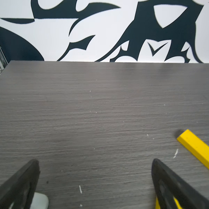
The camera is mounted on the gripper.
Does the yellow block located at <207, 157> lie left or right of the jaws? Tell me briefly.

To grasp the yellow block located at <207, 157>, the jaws have to slide right.

